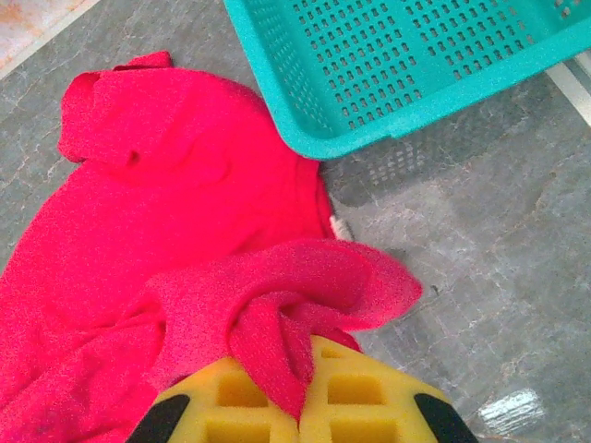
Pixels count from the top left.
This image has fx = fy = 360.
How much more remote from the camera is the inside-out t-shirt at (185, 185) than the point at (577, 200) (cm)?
approximately 7.1 cm

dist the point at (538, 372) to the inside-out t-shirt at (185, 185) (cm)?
approximately 34.1 cm

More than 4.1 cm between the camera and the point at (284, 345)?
yep

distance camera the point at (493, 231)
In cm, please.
approximately 29.4 cm

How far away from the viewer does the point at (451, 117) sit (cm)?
approximately 31.1 cm

